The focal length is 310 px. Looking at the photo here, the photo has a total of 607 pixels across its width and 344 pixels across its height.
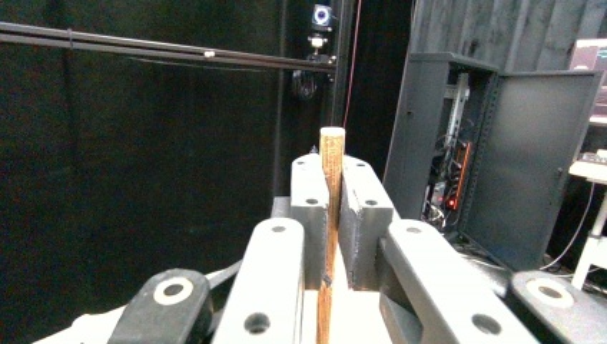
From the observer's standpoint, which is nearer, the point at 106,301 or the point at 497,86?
the point at 106,301

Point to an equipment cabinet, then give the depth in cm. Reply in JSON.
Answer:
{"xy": [494, 156], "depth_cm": 172.4}

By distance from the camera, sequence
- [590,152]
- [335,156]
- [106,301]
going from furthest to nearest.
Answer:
[590,152] > [106,301] > [335,156]

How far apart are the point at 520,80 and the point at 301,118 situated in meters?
1.133

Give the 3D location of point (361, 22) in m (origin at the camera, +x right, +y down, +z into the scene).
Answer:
(0.266, -0.672, 1.391)

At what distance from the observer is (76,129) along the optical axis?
854mm

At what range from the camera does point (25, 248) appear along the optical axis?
2.735 ft

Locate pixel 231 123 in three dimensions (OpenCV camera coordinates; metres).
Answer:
(-0.270, -0.183, 1.185)

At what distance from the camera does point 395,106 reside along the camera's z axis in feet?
4.598

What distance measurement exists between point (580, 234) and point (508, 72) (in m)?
0.921

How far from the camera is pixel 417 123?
151.1cm

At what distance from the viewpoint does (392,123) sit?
1.428 metres

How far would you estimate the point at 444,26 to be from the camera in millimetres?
1979

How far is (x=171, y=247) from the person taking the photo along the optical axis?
1.130m

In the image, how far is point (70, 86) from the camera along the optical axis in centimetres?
82.3

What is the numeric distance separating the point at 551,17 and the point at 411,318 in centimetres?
214.7

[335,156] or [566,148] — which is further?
[566,148]

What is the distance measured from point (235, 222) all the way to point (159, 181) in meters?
0.383
